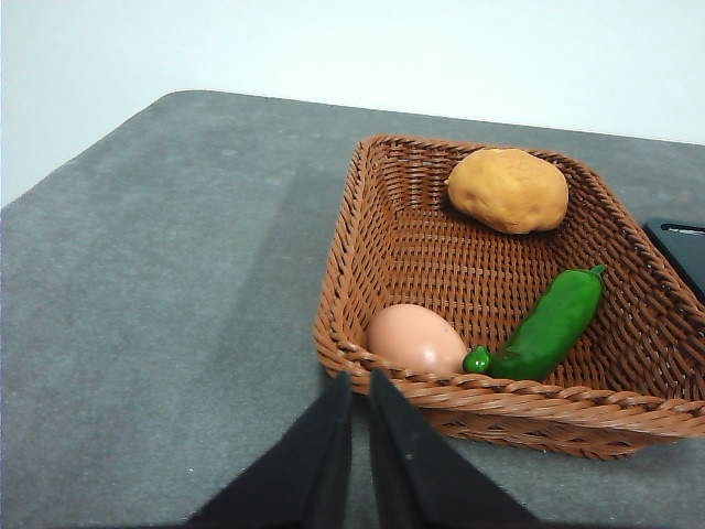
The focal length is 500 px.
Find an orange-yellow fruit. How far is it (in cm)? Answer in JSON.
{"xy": [507, 191], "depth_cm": 37.1}
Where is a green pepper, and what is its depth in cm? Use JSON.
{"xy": [545, 324], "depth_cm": 27.5}
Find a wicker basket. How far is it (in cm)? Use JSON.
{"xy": [364, 254], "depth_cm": 30.1}
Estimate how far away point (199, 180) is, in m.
0.464
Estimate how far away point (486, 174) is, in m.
0.377
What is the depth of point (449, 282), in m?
0.346
